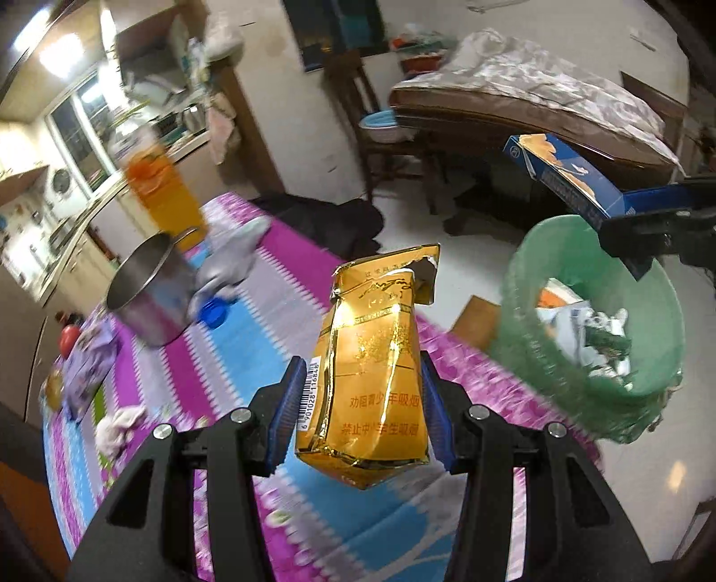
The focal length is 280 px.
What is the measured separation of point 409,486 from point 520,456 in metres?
0.14

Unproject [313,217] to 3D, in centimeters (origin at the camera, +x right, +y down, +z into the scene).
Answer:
(-24.0, -39.4, 132.8)

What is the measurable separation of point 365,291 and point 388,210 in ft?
5.19

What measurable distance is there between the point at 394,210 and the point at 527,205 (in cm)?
79.0

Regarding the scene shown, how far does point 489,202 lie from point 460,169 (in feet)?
2.35

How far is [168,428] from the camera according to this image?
60 millimetres

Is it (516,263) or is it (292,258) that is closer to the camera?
(516,263)

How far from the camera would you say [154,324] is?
270 millimetres

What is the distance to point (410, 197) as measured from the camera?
5.345 feet

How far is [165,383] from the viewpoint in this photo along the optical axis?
25.8 centimetres

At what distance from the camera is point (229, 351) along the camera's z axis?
0.882ft

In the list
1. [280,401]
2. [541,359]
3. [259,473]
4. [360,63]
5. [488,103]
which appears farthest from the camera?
[360,63]

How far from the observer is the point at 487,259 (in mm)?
1196

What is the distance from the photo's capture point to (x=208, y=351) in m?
0.28

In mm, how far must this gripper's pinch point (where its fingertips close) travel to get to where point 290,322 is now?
162

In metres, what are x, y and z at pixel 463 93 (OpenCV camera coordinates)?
(0.334, -0.656, 0.664)

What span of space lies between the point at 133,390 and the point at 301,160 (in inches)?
54.85

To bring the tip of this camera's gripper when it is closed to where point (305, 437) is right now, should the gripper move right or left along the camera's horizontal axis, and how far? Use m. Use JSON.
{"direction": "left", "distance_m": 0.021}

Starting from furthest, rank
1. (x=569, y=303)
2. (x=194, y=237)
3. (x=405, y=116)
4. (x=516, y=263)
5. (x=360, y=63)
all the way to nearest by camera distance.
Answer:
1. (x=360, y=63)
2. (x=405, y=116)
3. (x=194, y=237)
4. (x=569, y=303)
5. (x=516, y=263)

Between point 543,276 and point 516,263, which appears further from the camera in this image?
point 543,276

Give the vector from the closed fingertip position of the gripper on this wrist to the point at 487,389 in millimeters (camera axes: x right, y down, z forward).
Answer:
(101, 39, 62)

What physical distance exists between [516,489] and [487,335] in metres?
0.36

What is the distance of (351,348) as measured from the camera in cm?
10.8

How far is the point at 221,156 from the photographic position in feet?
3.68

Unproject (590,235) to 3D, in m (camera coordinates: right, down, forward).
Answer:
(0.318, -0.084, 0.274)

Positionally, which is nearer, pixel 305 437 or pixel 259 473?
pixel 259 473

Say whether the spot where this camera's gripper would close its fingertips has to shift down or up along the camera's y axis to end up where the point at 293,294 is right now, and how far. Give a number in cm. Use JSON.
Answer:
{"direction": "up", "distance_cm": 3.6}
